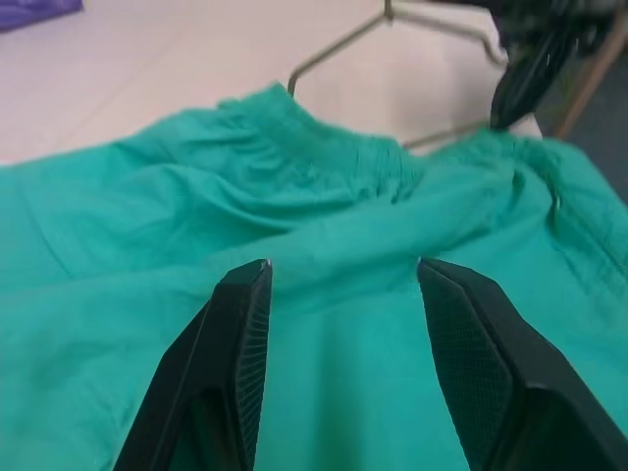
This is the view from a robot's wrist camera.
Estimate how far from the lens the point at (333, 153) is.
approximately 251 mm
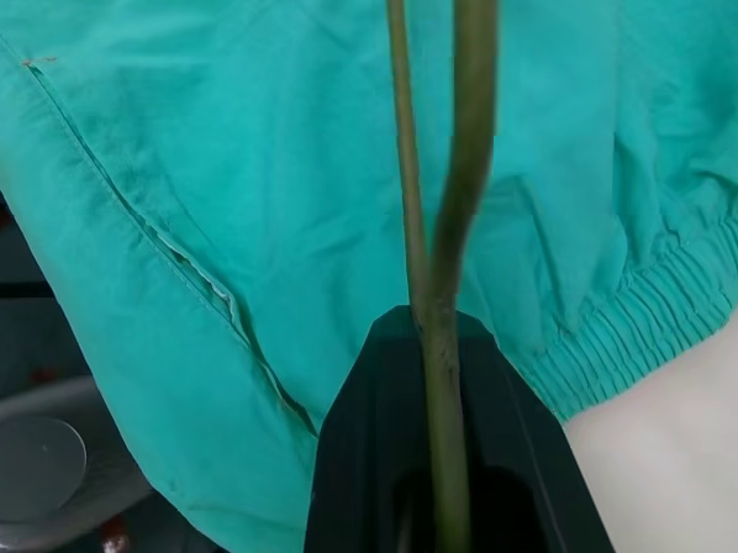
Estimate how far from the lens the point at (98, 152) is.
approximately 135 mm
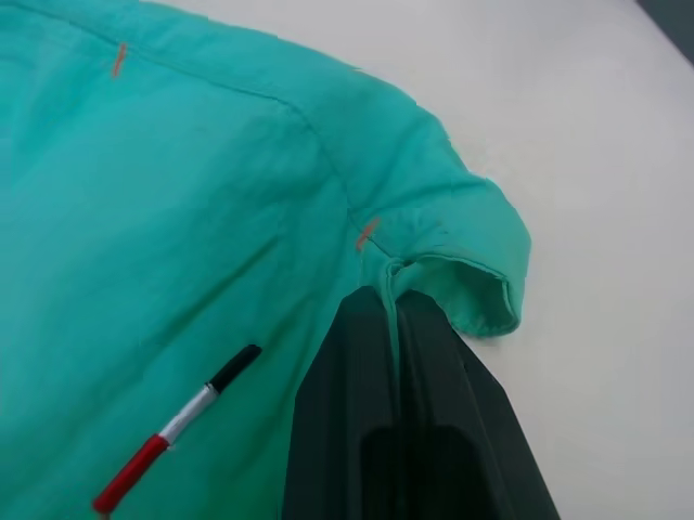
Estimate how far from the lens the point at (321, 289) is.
approximately 103 mm
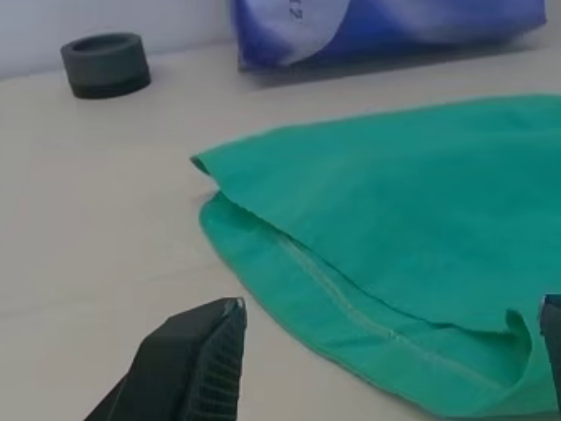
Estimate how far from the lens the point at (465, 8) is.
approximately 490 mm
